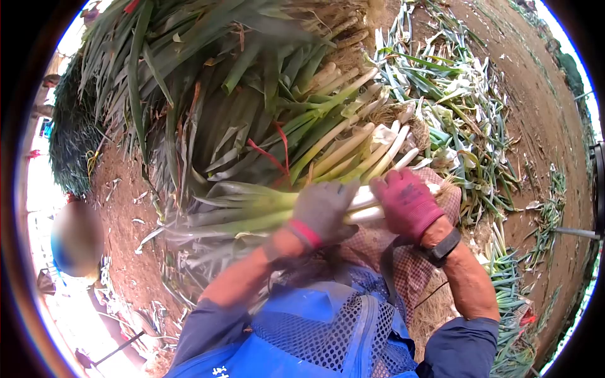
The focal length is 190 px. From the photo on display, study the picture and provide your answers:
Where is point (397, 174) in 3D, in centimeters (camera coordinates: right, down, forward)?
(14.2, -2.9, 31.3)

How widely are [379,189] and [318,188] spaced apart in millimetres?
103

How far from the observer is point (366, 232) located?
16.86 inches

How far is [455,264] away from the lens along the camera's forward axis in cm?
22.1

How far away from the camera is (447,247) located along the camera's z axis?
22.9 cm

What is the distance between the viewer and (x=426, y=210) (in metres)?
0.264

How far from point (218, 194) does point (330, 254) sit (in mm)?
306

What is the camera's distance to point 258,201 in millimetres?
393

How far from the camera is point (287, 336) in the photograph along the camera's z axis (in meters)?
0.196

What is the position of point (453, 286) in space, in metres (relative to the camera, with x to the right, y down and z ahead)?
(0.225, 0.155, 0.226)

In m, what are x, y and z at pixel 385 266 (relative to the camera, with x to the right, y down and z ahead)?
(0.150, 0.161, 0.375)

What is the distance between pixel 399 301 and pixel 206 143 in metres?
0.596

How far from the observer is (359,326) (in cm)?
18.6

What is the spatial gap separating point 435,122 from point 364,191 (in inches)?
21.86

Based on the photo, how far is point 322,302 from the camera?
253 mm

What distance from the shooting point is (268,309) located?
0.269 meters

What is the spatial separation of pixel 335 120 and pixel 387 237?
35.1 cm
